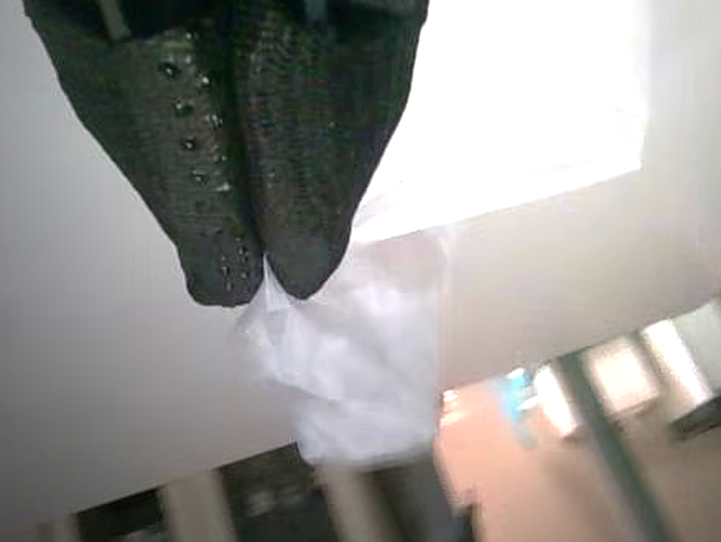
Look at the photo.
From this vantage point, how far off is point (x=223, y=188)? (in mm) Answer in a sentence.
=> I'd estimate 68 millimetres.
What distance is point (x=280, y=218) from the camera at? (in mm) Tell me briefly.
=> Somewhere near 72 millimetres.
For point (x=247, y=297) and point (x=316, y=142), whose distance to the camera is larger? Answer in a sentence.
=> My answer is point (x=247, y=297).
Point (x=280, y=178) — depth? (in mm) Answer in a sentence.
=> I'd estimate 67 millimetres.
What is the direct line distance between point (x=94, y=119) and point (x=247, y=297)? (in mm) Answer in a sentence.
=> I get 36 millimetres.
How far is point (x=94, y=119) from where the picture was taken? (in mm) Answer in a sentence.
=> Its depth is about 64 millimetres.
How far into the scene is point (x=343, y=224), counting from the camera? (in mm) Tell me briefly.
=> 78 millimetres from the camera.
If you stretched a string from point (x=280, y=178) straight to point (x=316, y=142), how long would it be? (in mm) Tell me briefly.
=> About 6 millimetres apart.
